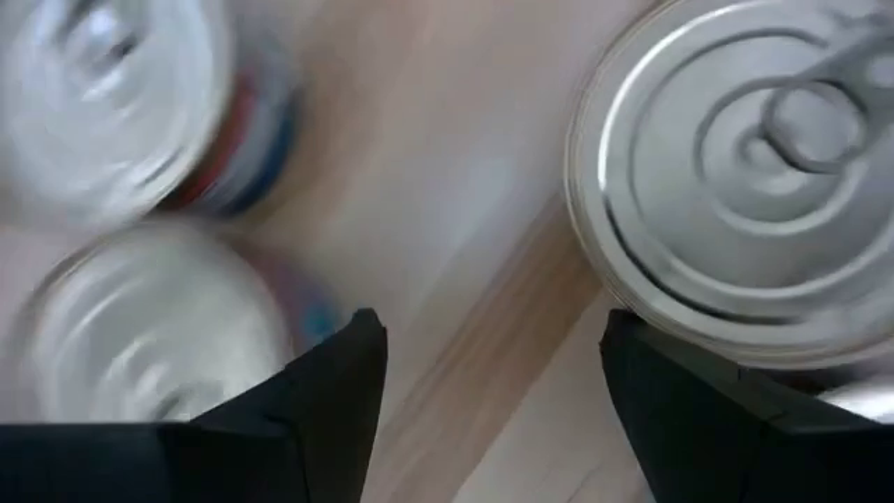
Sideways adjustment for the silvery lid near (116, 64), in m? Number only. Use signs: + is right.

-0.098

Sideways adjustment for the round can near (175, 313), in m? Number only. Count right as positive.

-0.083

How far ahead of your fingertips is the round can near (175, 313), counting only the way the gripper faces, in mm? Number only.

10

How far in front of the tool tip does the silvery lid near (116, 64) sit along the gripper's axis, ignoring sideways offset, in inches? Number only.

1.2

